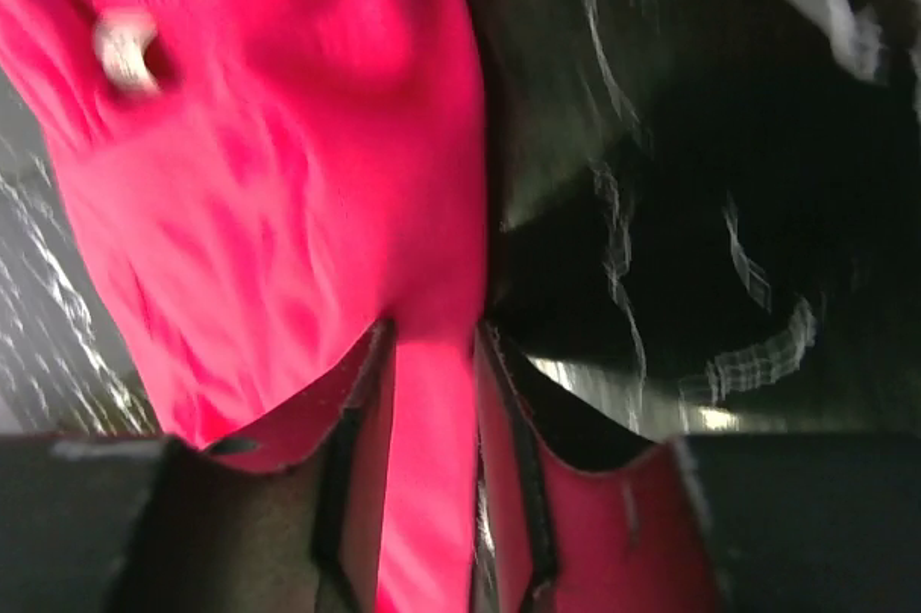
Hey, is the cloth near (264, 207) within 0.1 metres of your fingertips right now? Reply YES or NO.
YES

